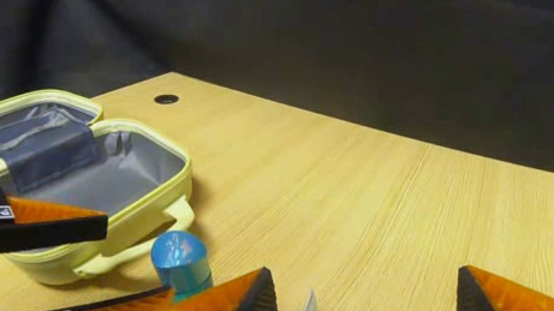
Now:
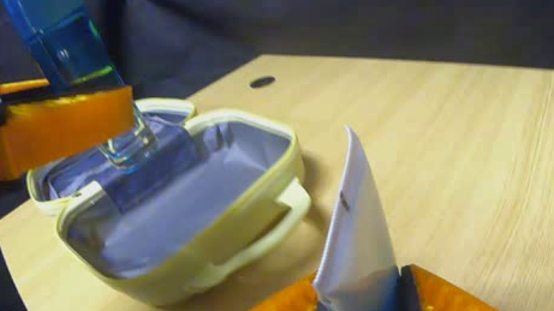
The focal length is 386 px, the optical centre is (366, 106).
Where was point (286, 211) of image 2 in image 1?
[170, 223]
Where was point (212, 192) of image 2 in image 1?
[106, 193]
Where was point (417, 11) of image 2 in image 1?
[320, 64]
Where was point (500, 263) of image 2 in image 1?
[344, 292]
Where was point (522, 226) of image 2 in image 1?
[367, 265]
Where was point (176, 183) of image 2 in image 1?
[72, 177]
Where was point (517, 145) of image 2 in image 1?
[377, 198]
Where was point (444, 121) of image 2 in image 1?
[318, 167]
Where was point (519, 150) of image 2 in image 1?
[378, 202]
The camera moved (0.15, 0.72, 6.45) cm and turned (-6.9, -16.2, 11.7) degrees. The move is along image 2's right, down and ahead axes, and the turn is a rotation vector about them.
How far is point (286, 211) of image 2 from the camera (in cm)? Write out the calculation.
Same point in image 1: (170, 223)
Lens distortion: too large to triangulate
Depth ≈ 37.2 cm
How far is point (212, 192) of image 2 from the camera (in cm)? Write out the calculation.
Same point in image 1: (106, 193)
Lens distortion: too large to triangulate
Depth ≈ 43.3 cm
